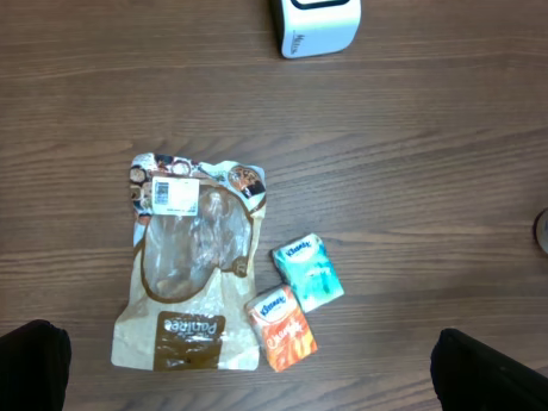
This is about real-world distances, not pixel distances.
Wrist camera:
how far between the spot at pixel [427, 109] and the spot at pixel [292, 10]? 208 mm.
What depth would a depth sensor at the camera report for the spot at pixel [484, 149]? 498 mm.
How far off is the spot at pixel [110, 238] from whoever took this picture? 420 mm.
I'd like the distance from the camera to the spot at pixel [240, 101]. 463 mm.
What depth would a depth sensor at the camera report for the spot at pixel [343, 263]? 453 mm.
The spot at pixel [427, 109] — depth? 495 mm.
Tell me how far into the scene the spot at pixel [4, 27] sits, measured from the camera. 437 mm.
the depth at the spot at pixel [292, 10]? 419 mm.
